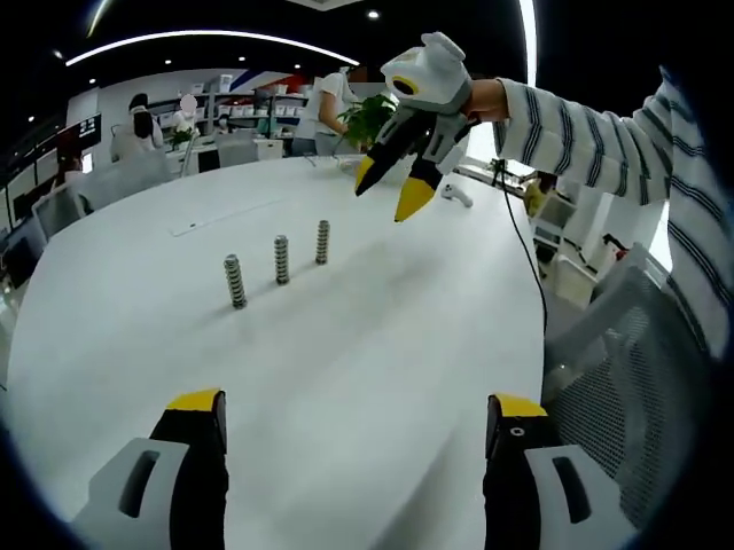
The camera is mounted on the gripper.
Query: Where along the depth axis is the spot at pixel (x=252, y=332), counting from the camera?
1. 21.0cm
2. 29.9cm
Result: 1.
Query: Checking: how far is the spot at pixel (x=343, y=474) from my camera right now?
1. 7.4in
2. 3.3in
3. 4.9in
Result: 3.
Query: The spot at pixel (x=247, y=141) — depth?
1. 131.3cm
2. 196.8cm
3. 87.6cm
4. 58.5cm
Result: 2.
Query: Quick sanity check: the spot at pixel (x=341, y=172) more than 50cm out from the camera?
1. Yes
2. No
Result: 1.
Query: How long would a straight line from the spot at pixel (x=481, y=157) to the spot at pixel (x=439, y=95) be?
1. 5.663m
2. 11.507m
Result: 1.
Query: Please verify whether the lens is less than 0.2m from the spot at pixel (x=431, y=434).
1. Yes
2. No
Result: 1.
